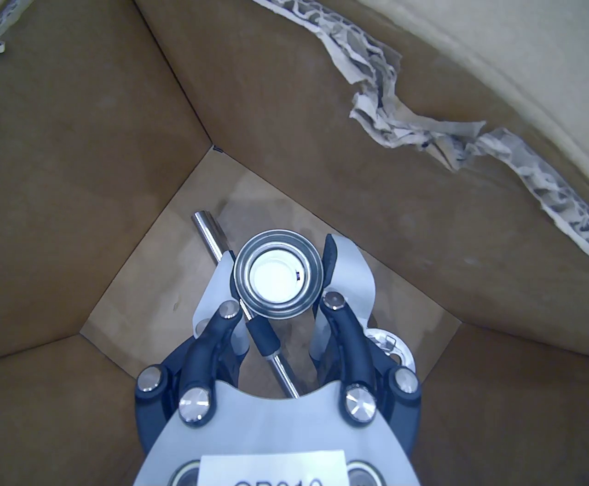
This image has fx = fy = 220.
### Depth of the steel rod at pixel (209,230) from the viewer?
approx. 188 millimetres

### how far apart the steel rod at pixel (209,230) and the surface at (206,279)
approx. 49 millimetres

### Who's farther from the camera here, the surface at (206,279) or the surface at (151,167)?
the surface at (206,279)

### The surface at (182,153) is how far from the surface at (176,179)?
approx. 26 millimetres

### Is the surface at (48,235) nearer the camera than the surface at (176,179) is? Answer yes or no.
yes

